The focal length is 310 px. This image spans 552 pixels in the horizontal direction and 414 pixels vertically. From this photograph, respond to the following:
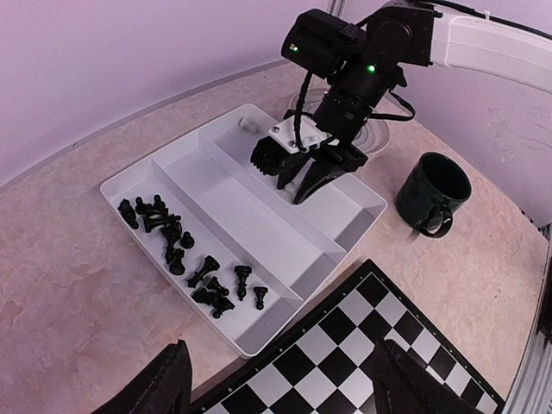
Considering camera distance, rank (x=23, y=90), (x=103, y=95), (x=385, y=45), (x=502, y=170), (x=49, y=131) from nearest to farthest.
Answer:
(x=385, y=45)
(x=23, y=90)
(x=49, y=131)
(x=103, y=95)
(x=502, y=170)

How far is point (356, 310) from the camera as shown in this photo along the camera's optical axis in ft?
1.031

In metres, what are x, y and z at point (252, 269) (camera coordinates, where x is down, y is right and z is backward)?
(0.068, -0.027, -0.330)

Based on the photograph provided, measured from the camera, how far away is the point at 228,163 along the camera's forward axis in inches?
16.17

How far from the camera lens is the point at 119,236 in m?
0.333

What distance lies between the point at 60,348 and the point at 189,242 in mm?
194

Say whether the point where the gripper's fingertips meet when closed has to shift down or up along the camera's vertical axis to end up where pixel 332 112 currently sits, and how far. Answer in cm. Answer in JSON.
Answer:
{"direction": "up", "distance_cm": 15.7}

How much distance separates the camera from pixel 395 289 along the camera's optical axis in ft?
1.104

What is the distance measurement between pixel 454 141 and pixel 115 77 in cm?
72.0

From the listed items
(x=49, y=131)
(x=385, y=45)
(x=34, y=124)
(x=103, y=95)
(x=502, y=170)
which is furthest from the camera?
(x=502, y=170)

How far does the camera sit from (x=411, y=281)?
364mm

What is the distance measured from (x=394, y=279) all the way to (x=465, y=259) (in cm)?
14.3

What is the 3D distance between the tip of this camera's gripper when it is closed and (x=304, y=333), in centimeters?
21.3

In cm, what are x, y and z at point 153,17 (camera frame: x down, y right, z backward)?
(-29.6, -19.3, -38.5)

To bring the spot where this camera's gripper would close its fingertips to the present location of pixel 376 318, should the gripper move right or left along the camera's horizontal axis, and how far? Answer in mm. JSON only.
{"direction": "right", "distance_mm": 109}

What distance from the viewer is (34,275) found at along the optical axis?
0.278m

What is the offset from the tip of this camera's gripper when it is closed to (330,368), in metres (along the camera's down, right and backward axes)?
(0.109, 0.053, -0.177)

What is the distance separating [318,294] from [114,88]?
1.447 ft

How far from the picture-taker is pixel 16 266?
27.7 cm

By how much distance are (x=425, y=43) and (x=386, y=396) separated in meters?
0.293

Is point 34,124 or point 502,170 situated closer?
point 34,124

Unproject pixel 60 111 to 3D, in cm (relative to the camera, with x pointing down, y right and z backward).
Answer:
(-14.9, -33.6, -37.6)

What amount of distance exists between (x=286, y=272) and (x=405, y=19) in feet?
0.979

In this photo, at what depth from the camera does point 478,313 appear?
34.8cm

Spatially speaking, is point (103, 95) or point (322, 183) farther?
point (103, 95)

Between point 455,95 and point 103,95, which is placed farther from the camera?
point 455,95

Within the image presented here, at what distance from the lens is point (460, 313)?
0.346 metres
